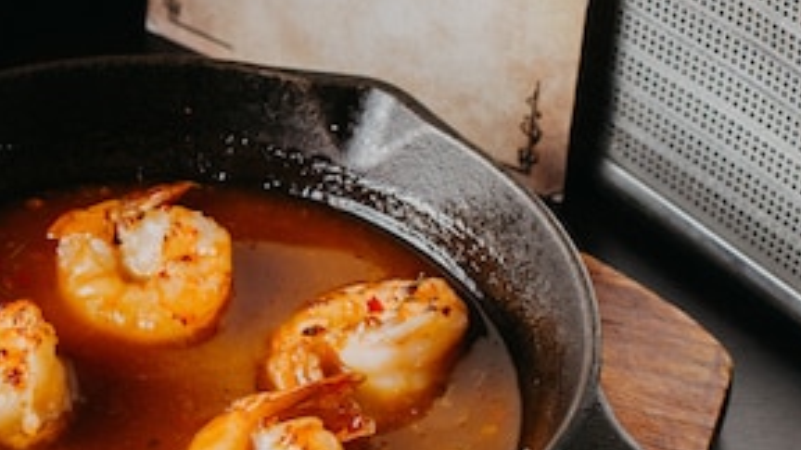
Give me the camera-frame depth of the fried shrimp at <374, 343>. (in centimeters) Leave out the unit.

90.9

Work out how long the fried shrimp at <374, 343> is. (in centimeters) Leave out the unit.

5.1

